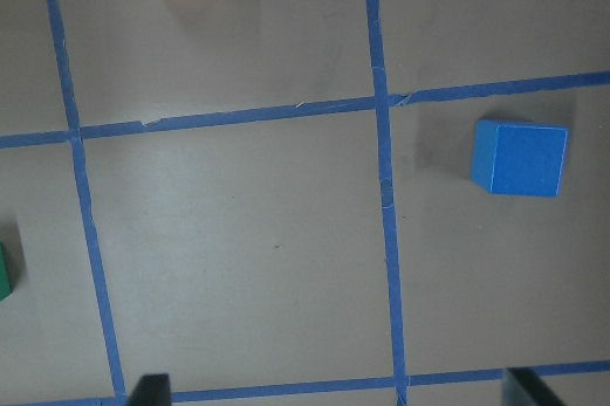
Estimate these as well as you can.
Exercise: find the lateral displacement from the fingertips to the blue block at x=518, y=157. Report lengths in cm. 14.3 centimeters right
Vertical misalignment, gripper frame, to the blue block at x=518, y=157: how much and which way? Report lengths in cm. 5.4 centimeters up
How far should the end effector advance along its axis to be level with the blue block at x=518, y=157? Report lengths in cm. 22.3 centimeters
